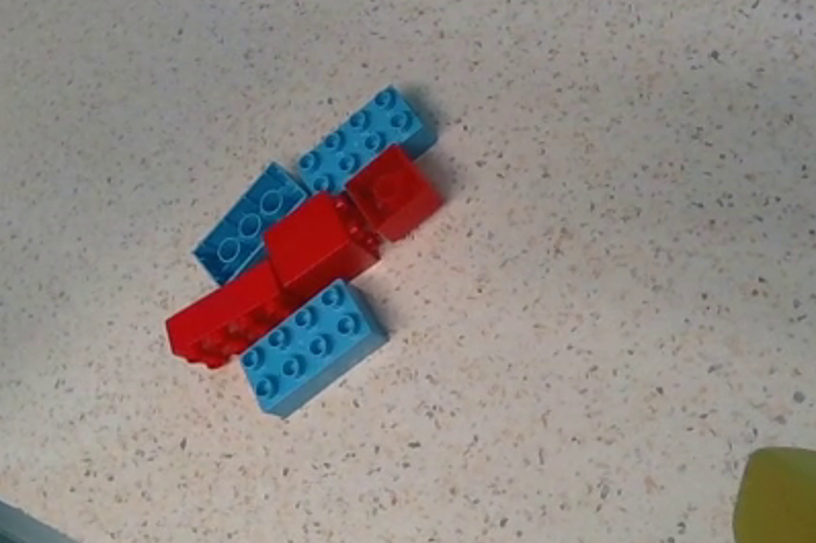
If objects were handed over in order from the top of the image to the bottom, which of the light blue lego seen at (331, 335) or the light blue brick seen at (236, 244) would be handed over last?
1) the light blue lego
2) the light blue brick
1)
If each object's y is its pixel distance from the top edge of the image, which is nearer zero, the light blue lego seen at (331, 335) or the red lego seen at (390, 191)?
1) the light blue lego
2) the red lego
2)
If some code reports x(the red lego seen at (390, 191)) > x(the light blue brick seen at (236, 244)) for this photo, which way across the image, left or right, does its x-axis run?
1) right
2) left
1)
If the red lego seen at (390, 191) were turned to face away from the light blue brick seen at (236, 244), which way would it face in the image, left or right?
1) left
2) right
2)
